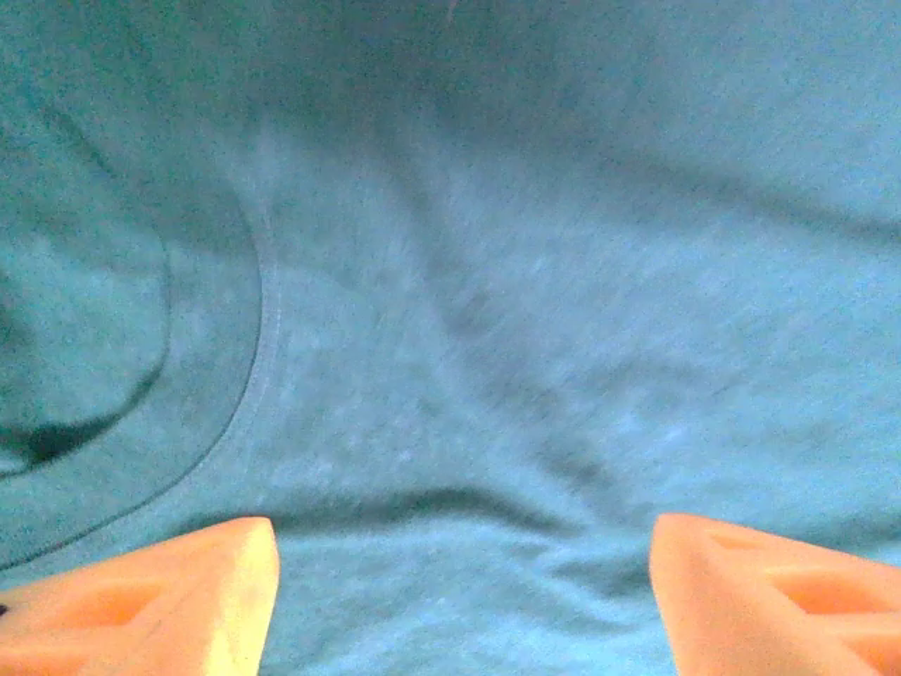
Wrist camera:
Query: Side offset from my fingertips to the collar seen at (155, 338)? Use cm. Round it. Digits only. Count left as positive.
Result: 8
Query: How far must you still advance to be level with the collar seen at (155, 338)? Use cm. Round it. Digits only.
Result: 6
